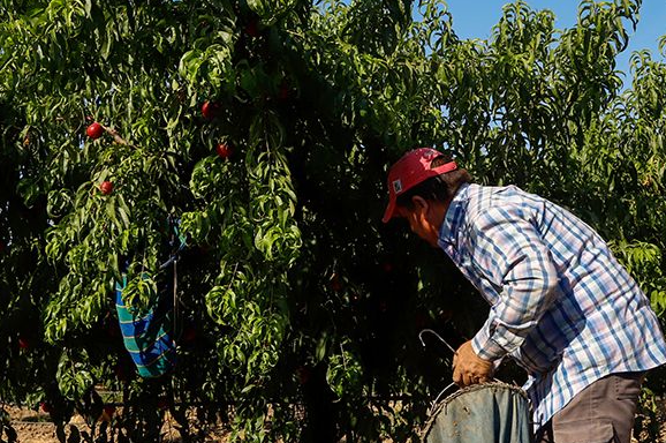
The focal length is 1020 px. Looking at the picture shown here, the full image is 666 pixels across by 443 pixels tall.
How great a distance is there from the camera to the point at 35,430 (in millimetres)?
8551

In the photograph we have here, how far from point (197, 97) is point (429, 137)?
0.94 meters

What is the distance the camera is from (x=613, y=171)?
4.25 m

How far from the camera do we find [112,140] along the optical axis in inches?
153

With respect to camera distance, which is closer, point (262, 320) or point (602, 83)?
point (262, 320)

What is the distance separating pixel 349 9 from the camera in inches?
164

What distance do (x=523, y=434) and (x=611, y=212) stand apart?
1.32 m

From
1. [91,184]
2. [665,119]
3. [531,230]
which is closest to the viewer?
[531,230]

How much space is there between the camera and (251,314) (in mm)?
3511

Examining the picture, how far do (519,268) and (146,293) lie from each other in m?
1.40

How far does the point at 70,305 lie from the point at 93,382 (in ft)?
2.07

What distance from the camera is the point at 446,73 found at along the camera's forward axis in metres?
4.01

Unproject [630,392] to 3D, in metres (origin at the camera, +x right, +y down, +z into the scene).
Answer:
(0.92, 0.53, 3.19)

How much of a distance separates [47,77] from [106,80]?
0.33m

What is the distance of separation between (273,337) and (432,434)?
0.63 meters

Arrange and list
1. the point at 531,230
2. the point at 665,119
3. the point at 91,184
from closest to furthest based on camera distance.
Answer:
the point at 531,230 → the point at 91,184 → the point at 665,119

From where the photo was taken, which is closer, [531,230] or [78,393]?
[531,230]

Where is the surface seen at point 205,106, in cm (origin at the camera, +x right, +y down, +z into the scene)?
(-47, -42, 372)

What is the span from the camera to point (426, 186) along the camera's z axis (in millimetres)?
3376

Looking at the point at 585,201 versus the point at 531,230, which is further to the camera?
the point at 585,201

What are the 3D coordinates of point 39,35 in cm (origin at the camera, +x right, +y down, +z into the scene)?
(-102, -64, 351)

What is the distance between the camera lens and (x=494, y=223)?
10.3 feet

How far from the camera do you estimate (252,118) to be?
12.2 ft
